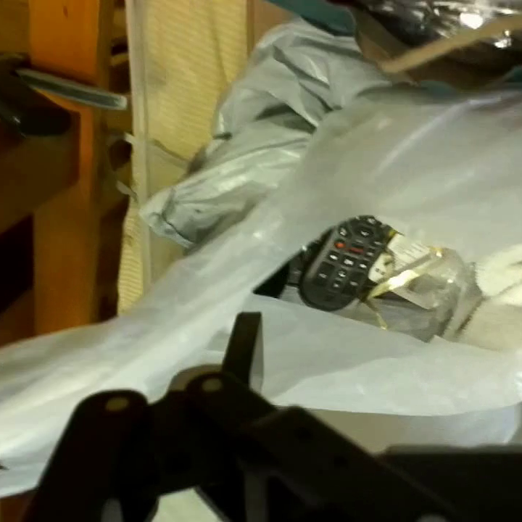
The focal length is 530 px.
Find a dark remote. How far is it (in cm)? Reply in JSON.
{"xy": [336, 281], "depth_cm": 41.1}
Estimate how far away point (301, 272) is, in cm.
43.2
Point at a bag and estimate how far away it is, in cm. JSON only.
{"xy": [496, 171], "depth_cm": 25.0}
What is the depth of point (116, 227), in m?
0.655
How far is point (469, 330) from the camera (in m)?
0.419
